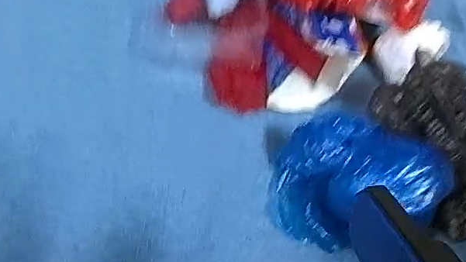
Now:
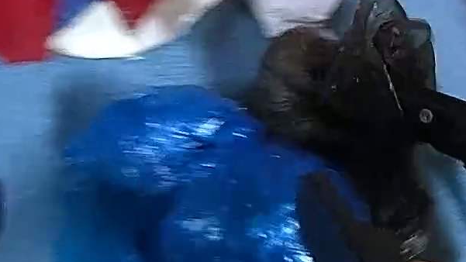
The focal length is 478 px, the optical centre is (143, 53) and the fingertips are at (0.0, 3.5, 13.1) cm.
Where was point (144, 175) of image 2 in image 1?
[318, 164]
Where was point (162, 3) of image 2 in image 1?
[329, 66]
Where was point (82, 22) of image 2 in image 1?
[284, 84]
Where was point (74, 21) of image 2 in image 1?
[279, 84]
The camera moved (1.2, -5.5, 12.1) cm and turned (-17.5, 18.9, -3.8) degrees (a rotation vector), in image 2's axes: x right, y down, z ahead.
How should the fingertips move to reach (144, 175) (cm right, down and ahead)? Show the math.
Match in image 1: (318, 164)
Lens distortion: too large to triangulate
Depth by eye: about 13.8 cm
Right of the camera = (x - centre x) * depth / focal length = (144 - 143) * 13.8 / 478 = 0.0 cm
Down from the camera = (y - centre y) * depth / focal length = (175 - 53) * 13.8 / 478 = 3.5 cm
Offset = (right, down, depth) - fingertips = (0.0, 3.5, 13.8) - (0.0, 3.5, 13.1) = (0.0, 0.0, 0.7) cm
Between the fingers? maybe
